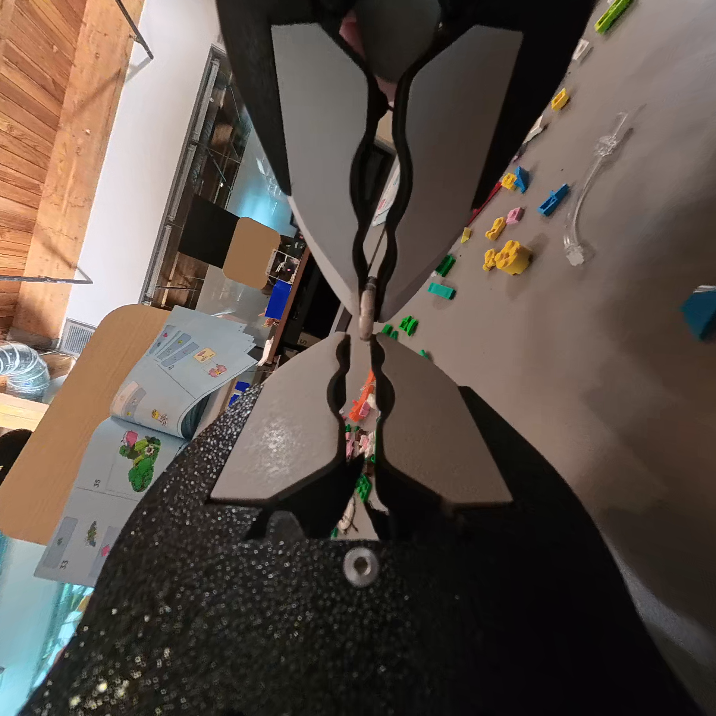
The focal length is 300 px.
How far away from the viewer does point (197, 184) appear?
3501mm

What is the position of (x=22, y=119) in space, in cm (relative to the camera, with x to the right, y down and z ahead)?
(-291.6, -207.2, 261.4)

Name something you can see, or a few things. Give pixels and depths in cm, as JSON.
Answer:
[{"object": "yellow brick", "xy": [511, 256], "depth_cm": 16.1}, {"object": "grey table", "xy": [581, 387], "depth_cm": 11.3}]

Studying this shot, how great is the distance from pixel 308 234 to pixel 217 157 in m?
4.38

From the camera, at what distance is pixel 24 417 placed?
2.32 meters

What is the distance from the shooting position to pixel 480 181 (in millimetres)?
93

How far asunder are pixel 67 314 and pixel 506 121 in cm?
464.1

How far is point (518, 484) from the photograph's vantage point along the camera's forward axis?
0.07 m

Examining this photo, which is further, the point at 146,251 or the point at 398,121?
the point at 146,251

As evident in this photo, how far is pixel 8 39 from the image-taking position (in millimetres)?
2318

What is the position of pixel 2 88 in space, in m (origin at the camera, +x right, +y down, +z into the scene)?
(-2.821, -2.140, 2.383)

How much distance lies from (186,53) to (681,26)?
15.381ft

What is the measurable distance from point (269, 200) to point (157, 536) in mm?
4285

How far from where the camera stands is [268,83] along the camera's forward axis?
8.5 cm

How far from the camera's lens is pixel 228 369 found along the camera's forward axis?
16.81 inches

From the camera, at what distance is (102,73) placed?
2956mm

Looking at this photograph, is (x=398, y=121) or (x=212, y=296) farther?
(x=212, y=296)

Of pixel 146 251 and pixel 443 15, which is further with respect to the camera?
pixel 146 251
